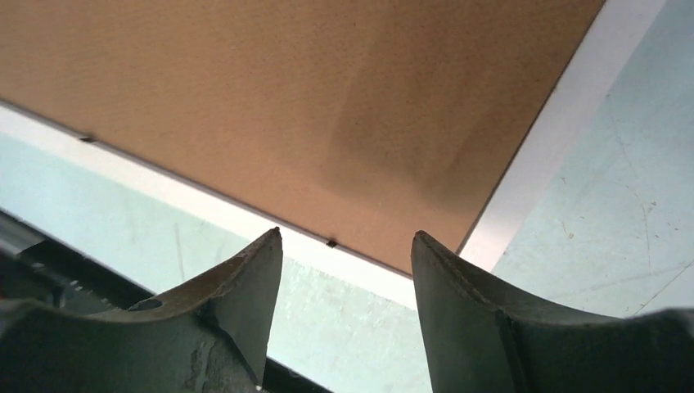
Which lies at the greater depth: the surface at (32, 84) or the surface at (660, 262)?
surface at (32, 84)
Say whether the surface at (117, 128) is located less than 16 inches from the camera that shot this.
yes
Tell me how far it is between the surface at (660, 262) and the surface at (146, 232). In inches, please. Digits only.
12.2
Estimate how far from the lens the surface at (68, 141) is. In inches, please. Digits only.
9.1
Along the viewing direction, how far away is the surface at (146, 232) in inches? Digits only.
9.8
